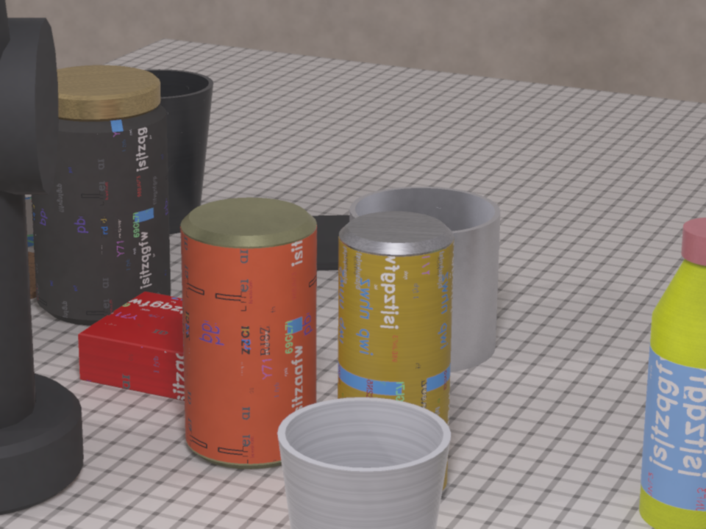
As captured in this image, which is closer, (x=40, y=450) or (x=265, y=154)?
(x=40, y=450)

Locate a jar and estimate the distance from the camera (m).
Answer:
(104, 196), 1.100 m

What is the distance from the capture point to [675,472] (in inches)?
34.90

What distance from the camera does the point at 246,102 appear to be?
1.59 m

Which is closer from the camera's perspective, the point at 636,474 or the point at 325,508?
the point at 325,508

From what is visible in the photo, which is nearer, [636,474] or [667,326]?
[667,326]

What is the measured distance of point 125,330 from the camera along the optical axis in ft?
3.45

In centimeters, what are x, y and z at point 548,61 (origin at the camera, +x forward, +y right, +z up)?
(366.6, 36.9, 38.3)

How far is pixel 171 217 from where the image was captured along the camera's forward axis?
1.28 m

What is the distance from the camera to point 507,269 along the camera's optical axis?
1.23m

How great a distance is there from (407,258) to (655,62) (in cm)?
283.2

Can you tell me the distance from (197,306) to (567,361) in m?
0.25

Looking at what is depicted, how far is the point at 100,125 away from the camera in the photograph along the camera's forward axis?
1089 mm

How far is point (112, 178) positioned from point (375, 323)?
270 millimetres

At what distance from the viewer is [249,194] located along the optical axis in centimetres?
136.6

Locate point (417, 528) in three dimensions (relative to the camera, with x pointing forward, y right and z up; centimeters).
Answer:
(78.0, 2.6, -10.6)

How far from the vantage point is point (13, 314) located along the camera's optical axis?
0.91 metres

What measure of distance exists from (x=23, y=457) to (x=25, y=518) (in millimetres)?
29
